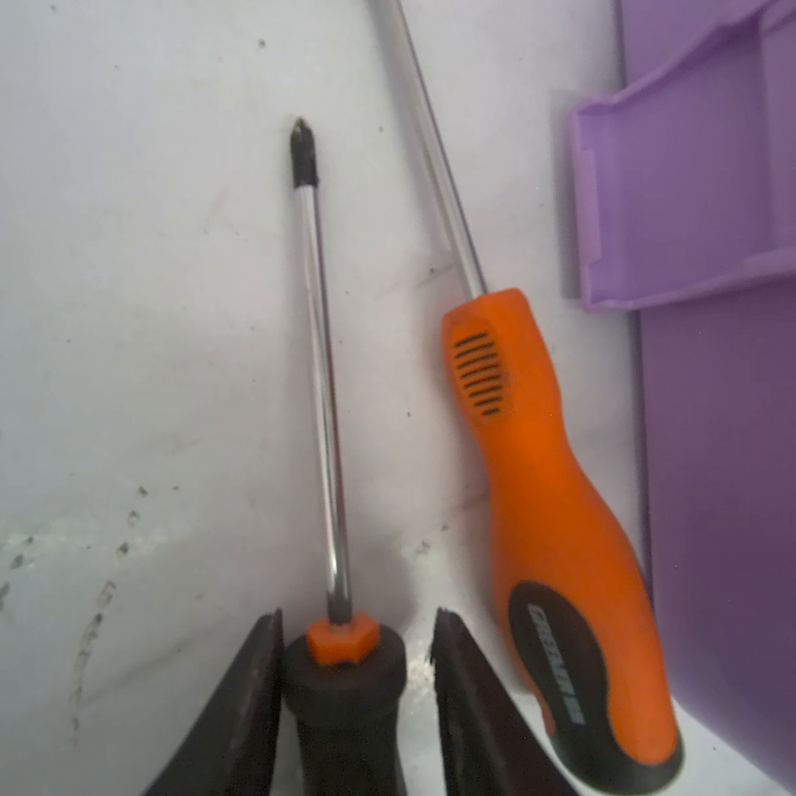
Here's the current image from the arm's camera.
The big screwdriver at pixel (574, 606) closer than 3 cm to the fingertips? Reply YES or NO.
NO.

